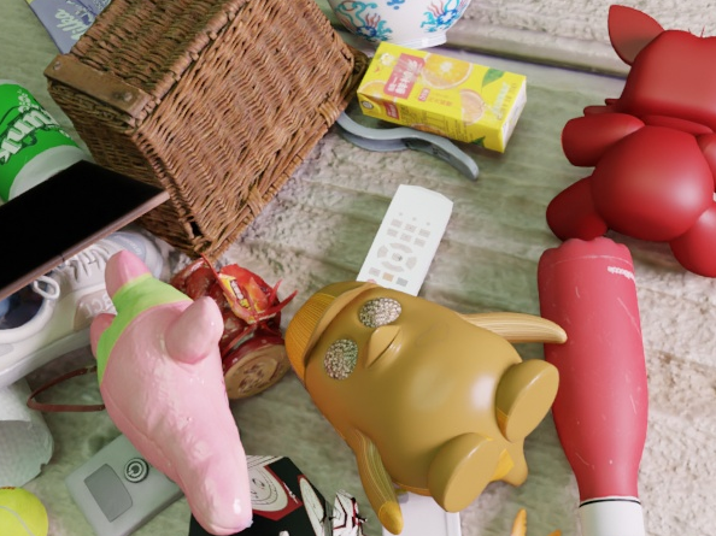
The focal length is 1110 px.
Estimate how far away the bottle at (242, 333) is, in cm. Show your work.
Endpoints: (198, 258), (266, 390)
Real size ≈ 12.4 cm
Apparent size = √((266 - 198)² + (390 - 258)²) = 148 px
Distance from the camera = focal length × real size / apparent size = 1110 × 12.4 / 148 = 93.0 cm
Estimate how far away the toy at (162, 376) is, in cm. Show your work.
Endpoints: (120, 251), (239, 531)
Real size ≈ 23.2 cm
Apparent size = √((239 - 120)² + (531 - 251)²) = 304 px
Distance from the camera = focal length × real size / apparent size = 1110 × 23.2 / 304 = 84.7 cm
